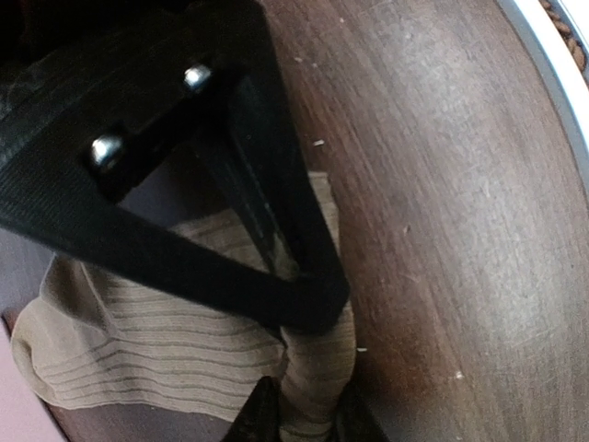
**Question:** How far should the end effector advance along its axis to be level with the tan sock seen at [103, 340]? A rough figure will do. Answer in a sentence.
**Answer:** For the fingertips to be even with the tan sock seen at [103, 340], the arm must advance 3 cm.

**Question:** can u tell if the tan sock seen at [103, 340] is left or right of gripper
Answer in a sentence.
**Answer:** To line up with the tan sock seen at [103, 340], the gripper must shift left.

